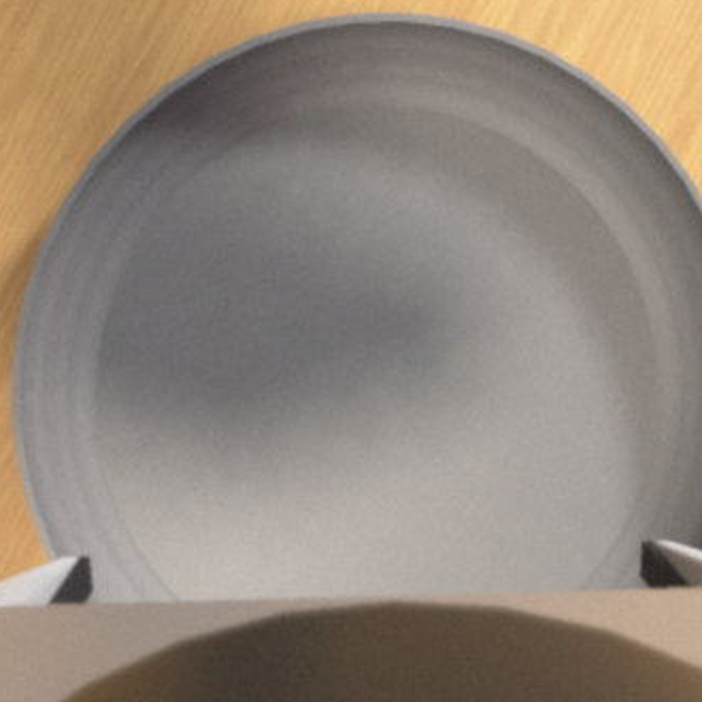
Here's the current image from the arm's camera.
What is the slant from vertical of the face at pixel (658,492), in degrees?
60 deg
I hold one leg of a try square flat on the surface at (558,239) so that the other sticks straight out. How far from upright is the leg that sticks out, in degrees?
0 deg
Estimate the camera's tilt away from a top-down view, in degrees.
9 deg
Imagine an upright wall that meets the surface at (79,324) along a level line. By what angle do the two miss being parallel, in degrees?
59 deg
